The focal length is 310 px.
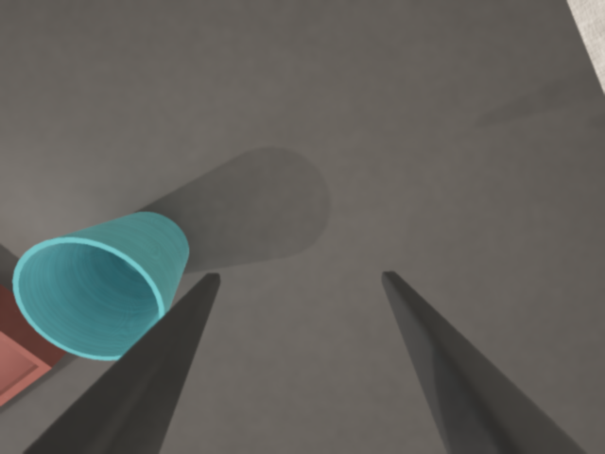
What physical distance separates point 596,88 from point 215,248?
293 millimetres

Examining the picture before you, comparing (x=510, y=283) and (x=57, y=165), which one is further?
(x=510, y=283)

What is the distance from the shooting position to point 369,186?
23.1 cm

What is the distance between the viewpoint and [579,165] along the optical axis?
0.22 metres

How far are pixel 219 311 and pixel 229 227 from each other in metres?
0.08

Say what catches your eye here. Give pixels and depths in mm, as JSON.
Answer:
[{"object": "cup", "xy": [101, 284], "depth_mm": 229}]

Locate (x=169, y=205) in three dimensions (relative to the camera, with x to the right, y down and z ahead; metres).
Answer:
(-0.103, -0.017, 0.238)

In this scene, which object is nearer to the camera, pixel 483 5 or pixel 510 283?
pixel 483 5

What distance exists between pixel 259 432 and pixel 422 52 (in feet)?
1.27

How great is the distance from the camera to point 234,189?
232 millimetres

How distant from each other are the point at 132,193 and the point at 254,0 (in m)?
0.16

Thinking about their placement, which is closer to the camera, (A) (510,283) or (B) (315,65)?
(B) (315,65)

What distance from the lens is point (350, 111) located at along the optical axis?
0.21 metres

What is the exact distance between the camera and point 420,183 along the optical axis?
0.753ft

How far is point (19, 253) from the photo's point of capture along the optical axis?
10.04 inches

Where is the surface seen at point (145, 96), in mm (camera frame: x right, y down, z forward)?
(-107, -89, 208)

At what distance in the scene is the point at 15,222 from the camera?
244 mm

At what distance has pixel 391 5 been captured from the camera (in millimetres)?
187
